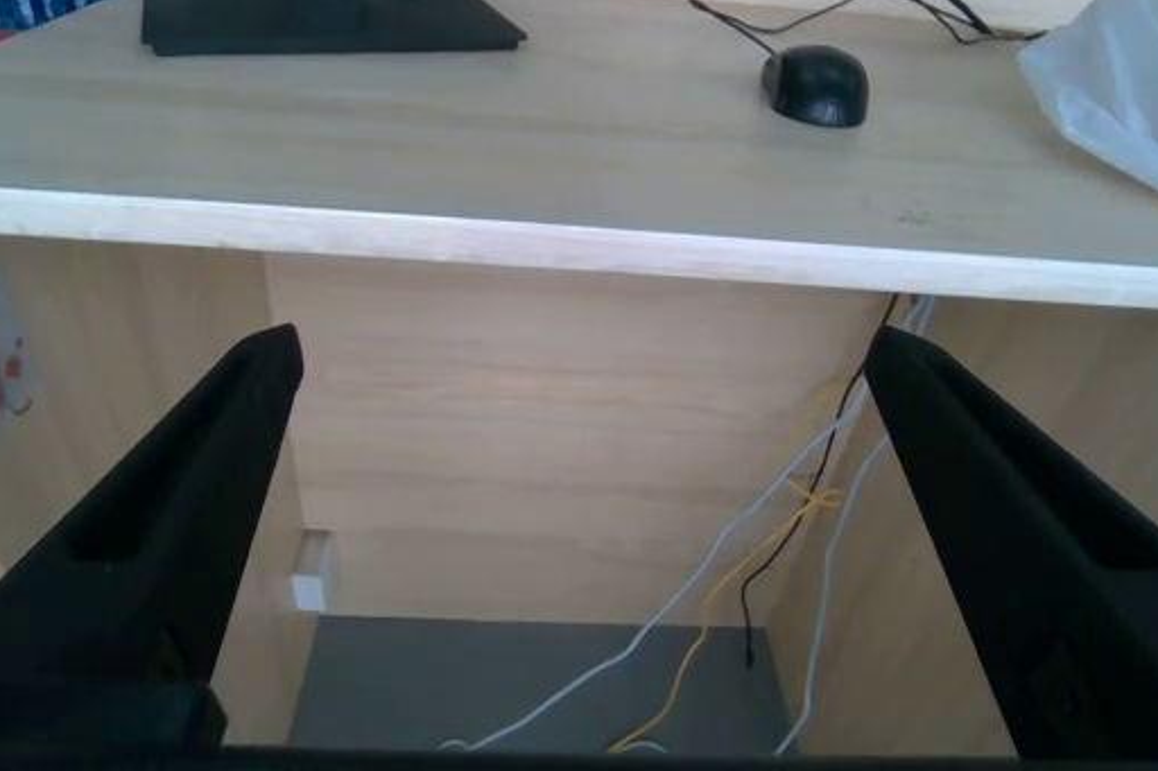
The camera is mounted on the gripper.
Someone wants to drag the bag seen at (1141, 73) to the black computer mouse. Do they drag it right or left in the picture?
left
From what you can see, is the black computer mouse too wide to fit between fingers opened to 40 millimetres?
yes
